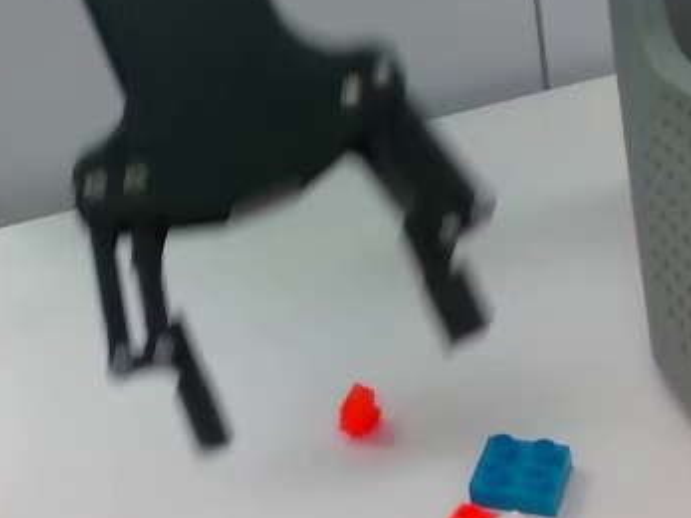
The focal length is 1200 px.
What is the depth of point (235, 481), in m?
0.50
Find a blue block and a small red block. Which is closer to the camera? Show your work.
Blue block: at (518, 477), depth ~ 45.0 cm
Small red block: at (359, 413), depth ~ 50.4 cm
Compare the depths: 45.0 < 50.4
Answer: blue block
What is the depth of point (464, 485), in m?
0.47
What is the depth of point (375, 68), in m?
0.39
